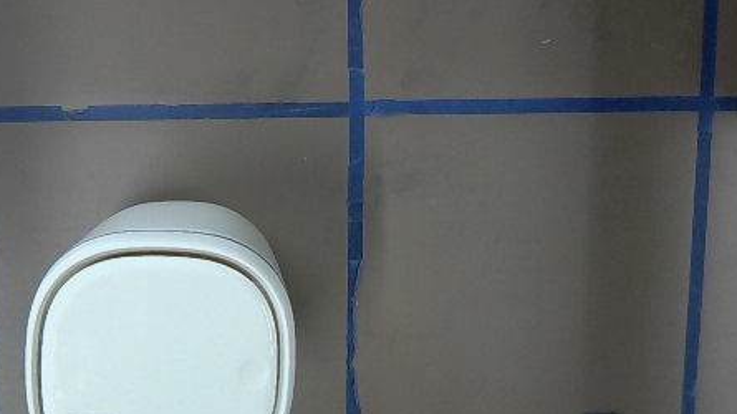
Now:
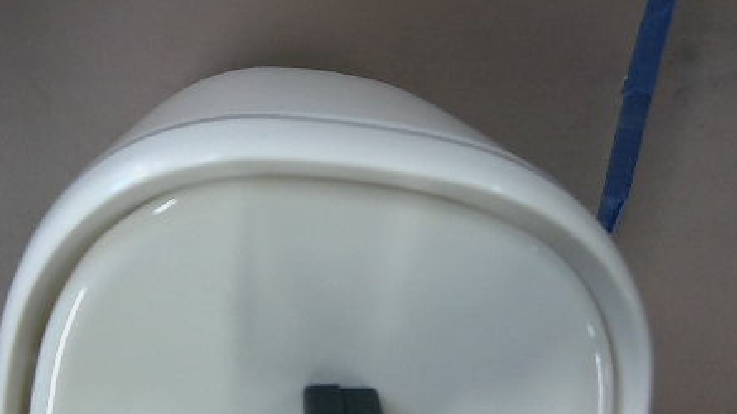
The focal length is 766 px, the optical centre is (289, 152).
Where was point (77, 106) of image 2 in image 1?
[55, 246]
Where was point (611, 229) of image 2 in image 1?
[356, 278]
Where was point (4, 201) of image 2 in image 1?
[19, 303]
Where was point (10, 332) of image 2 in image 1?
[33, 345]
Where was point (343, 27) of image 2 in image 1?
[192, 187]
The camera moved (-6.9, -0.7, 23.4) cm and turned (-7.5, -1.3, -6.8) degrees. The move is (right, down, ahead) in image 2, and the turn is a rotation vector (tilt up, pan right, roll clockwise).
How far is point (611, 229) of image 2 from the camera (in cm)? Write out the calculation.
In image 1: (356, 278)
Lens distortion: small
Without the rotation = (356, 278) rotated by (7.5, 1.3, 6.8) degrees = (363, 185)
Disparity in x = 363 - 611 = -248 px
Pixels from centre = 363 - 289 = 74 px
Depth = (focal length * move right - pixels from centre * move ahead) / disparity = (766 * (-6.9) - 74 * 23.4) / (-248) = (-5285.4 - 1731.6) / (-248) = -7017 / (-248) = 28.3 cm
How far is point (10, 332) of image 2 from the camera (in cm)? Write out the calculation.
In image 1: (33, 345)
Lens distortion: small
Without the rotation = (33, 345) rotated by (7.5, 1.3, 6.8) degrees = (43, 211)
Disparity in y = 211 - 332 = -121 px
Pixels from centre = 211 - 152 = 59 px
Depth = (focal length * move down - pixels from centre * move ahead) / disparity = (766 * (-0.7) - 59 * 23.4) / (-121) = (-536.2 - 1380.6) / (-121) = -1916.8 / (-121) = 15.8 cm
